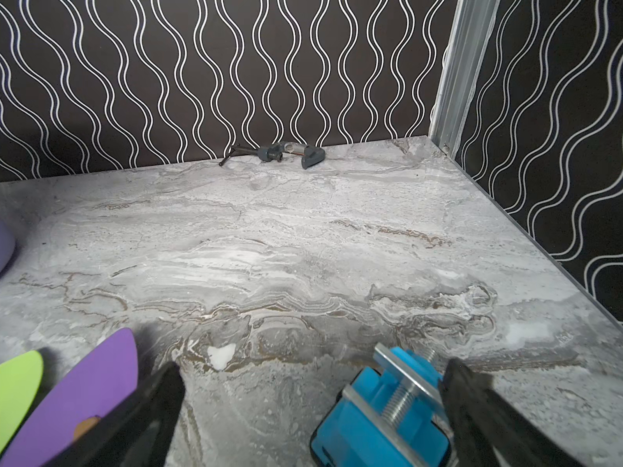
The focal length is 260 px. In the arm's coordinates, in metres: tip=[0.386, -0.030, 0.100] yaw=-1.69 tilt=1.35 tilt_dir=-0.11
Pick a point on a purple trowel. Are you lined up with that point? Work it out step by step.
Purple trowel: at (100, 381)
Spot straight below the gripper: (322, 445)
Error right in the image: about -0.145 m
Error up in the image: about 0.030 m
Image right, in the arm's axes = (cos(yaw), sin(yaw)) = (cos(-1.69), sin(-1.69)) = (-0.119, -0.993)
Image up, in the arm's axes = (-sin(yaw), cos(yaw)) = (0.993, -0.119)
Move = error right * image right + error up * image up = -0.145 * (-0.119, -0.993) + 0.030 * (0.993, -0.119) = (0.047, 0.140) m
Target = tip + move = (0.386, -0.030) + (0.047, 0.140) = (0.433, 0.110) m
Length of the move = sqrt(0.047^2 + 0.140^2) = 0.148 m
Lined up (within 0.02 m)? 0.148 >= 0.02, so no
